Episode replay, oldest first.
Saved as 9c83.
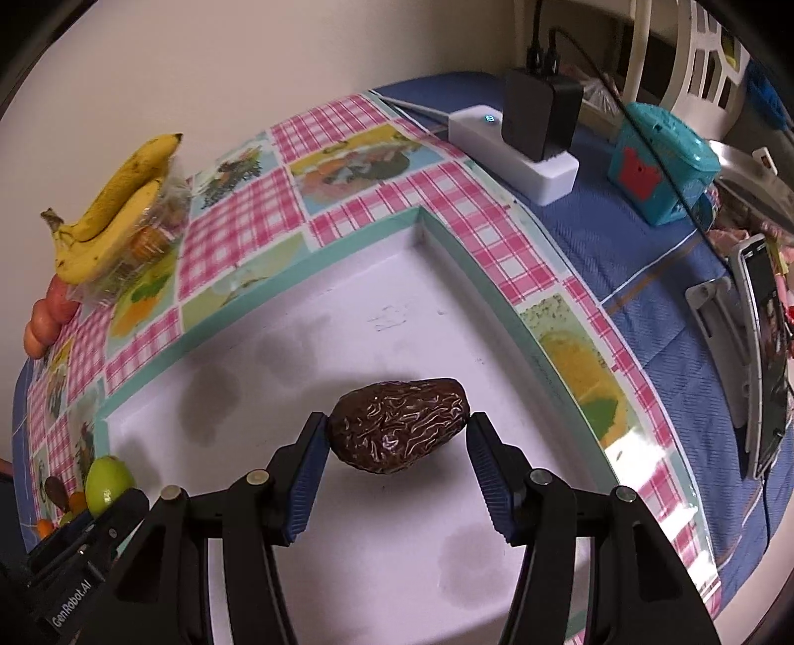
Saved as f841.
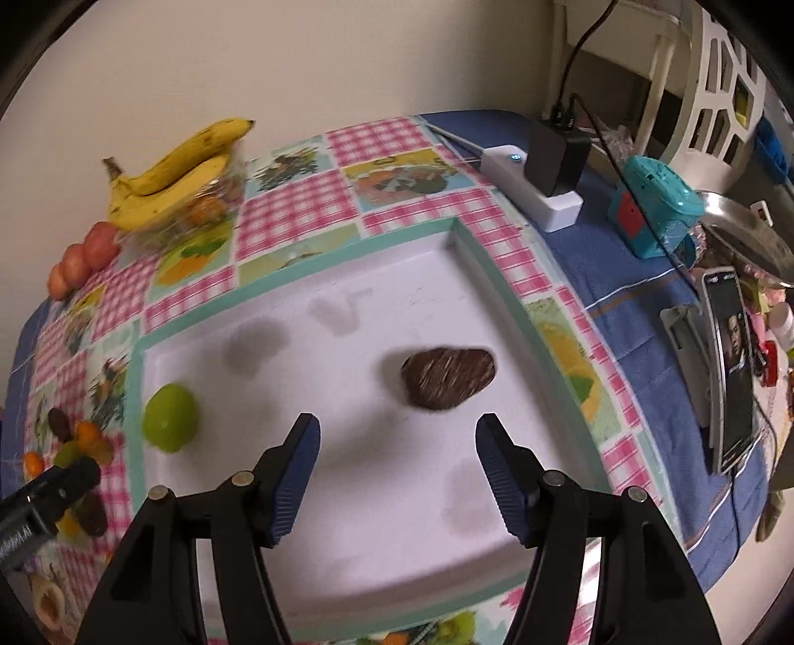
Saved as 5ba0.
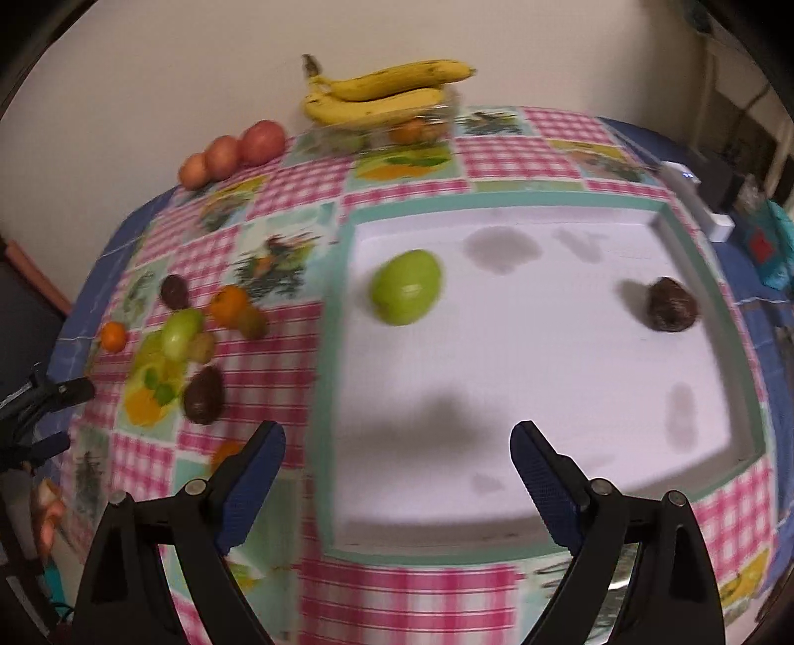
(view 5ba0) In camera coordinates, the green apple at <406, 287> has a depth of 0.169 metres.
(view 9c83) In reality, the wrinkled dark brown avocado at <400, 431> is 0.033 metres wide.
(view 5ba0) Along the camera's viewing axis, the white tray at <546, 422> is 0.151 metres out.
